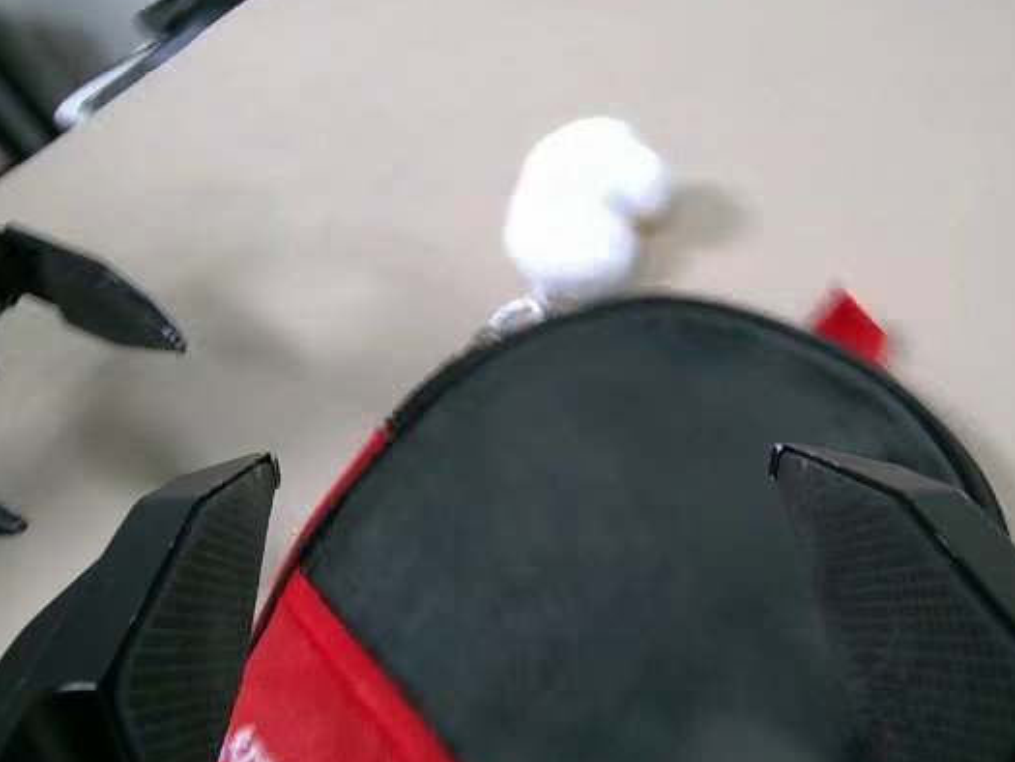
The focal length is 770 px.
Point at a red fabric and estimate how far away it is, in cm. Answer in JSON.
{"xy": [843, 320], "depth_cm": 22.4}
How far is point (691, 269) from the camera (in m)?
0.276
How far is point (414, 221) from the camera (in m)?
0.348
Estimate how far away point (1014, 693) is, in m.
0.061
